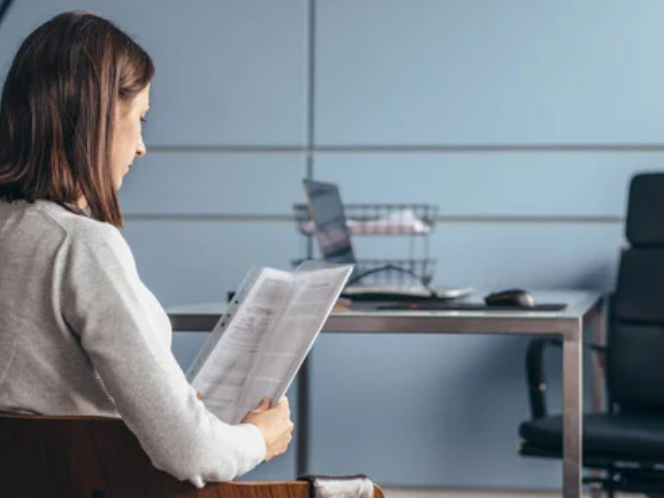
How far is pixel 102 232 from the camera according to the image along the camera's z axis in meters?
1.35

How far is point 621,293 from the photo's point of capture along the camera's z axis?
3249mm

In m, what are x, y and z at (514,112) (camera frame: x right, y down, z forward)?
(0.60, -0.45, 3.79)

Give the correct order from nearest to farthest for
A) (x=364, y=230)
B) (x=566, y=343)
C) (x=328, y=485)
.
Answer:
(x=328, y=485)
(x=566, y=343)
(x=364, y=230)

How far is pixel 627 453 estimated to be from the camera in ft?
8.82

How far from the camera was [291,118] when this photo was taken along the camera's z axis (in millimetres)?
3886

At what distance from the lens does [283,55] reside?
3.89 meters

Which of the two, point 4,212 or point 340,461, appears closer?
point 4,212

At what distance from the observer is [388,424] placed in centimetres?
384

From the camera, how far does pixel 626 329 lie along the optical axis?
3236mm

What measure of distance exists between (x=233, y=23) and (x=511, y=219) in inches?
44.7

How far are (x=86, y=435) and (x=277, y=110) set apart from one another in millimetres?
2663

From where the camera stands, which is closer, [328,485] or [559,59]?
[328,485]

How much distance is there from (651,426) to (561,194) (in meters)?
1.10

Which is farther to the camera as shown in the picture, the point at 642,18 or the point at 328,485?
the point at 642,18

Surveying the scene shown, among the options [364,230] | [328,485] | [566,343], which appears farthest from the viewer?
[364,230]

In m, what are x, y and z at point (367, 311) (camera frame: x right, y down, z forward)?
(0.07, 0.13, 2.45)

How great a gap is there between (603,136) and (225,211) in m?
1.27

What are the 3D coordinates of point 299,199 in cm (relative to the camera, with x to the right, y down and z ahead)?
(-11, -16, 387)

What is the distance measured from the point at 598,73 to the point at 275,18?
3.54ft

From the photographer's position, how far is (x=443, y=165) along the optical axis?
12.5 feet

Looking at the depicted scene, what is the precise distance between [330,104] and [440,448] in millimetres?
1190

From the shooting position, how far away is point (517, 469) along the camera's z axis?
3.76 m
